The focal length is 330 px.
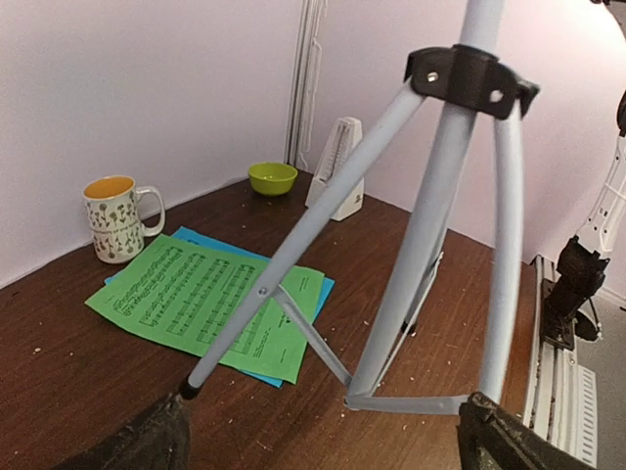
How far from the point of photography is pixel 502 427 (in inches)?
2.68

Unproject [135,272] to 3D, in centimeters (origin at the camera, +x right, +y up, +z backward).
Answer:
(-28.2, -4.2, -44.3)

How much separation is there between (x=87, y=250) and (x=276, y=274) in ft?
1.569

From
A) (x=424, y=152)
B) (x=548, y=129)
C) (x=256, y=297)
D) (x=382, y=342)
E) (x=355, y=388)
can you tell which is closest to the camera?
(x=256, y=297)

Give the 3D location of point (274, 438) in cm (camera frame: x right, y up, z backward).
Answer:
(-4.7, -19.1, -28.7)

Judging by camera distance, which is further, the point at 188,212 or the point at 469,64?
the point at 188,212

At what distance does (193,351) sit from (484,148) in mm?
693

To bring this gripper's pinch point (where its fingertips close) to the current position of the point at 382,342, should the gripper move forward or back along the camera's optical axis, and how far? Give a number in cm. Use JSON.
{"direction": "forward", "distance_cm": 12.1}

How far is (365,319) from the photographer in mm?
447

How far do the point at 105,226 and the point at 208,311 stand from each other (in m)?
0.205

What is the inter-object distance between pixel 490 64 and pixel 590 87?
643mm

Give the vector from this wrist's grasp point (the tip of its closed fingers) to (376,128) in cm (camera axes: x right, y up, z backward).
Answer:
(2.5, 10.8, -5.5)

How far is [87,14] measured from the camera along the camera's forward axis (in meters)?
0.340

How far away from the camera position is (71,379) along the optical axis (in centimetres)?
28.3

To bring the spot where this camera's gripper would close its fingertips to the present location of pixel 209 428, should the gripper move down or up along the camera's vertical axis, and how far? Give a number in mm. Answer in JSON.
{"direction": "down", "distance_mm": 130}

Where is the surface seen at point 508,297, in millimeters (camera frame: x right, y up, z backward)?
(86, -24, -134)

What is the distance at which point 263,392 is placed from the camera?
0.331 metres

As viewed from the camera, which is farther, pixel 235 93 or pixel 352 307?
pixel 235 93

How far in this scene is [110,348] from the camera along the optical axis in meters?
0.334

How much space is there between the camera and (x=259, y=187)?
69.6 centimetres

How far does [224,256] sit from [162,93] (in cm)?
33.9

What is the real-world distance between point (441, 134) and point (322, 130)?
78.3 cm

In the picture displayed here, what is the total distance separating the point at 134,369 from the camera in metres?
0.318

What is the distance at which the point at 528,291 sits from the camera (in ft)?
1.818

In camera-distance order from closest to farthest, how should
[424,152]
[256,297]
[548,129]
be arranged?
[256,297] < [548,129] < [424,152]

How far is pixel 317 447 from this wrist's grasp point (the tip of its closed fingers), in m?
0.241
